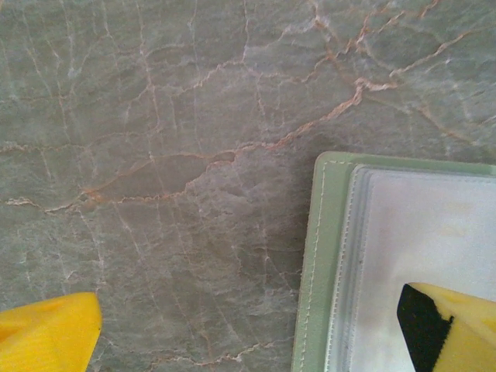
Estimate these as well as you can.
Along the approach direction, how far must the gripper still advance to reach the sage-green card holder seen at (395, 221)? ~21 millimeters
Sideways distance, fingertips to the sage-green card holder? right: 51 millimeters
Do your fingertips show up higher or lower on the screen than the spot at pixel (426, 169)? lower
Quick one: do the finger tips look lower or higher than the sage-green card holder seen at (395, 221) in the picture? lower
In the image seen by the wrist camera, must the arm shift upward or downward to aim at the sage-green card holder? up
